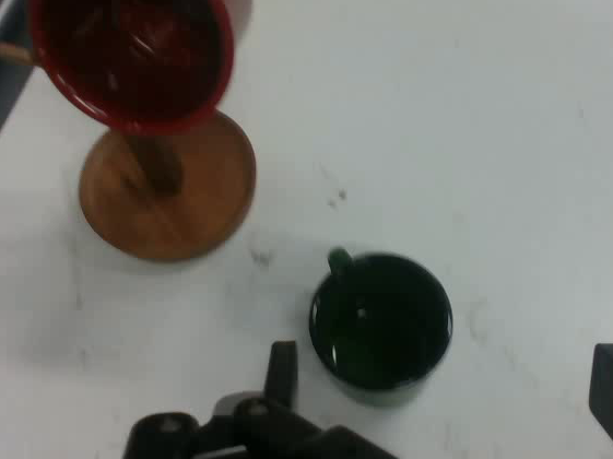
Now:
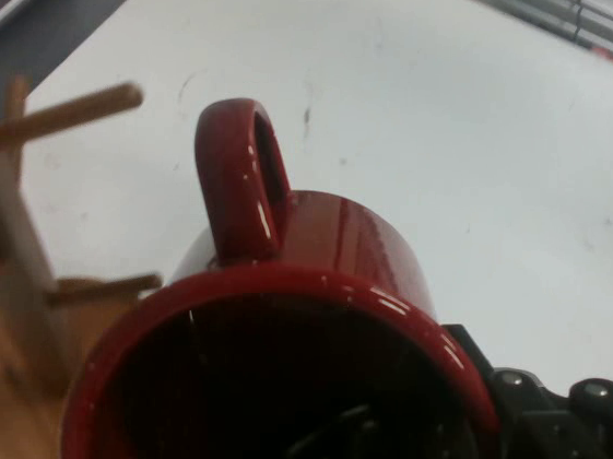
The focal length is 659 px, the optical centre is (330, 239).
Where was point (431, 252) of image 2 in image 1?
[454, 9]
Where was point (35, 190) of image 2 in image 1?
hidden
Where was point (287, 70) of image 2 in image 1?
out of view
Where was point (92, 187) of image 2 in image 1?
hidden
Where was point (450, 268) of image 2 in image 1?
[475, 17]
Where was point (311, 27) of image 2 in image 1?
out of view
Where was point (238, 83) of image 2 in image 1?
out of view
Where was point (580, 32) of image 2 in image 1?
out of view
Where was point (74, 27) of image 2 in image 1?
out of view
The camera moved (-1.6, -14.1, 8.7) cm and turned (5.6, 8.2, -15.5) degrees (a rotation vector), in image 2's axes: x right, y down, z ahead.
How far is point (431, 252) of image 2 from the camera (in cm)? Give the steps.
In image 1: (454, 9)
Lens distortion: small
With the camera's turn undone = (454, 9) rotated by (-5.6, -8.2, 15.5) degrees = (403, 109)
Disparity in y = 109 - 252 = -143 px
Pixels from centre = 109 - 239 = -130 px
Depth = (focal length · move down - pixels from centre · move ahead) / disparity = (659 · (-14.1) - (-130) · 8.7) / (-143) = (-9291.9 - (-1131)) / (-143) = -8160.9 / (-143) = 57.1 cm
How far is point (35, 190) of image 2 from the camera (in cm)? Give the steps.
In image 1: hidden, so can't triangulate
Depth by eye ≈ 53.5 cm
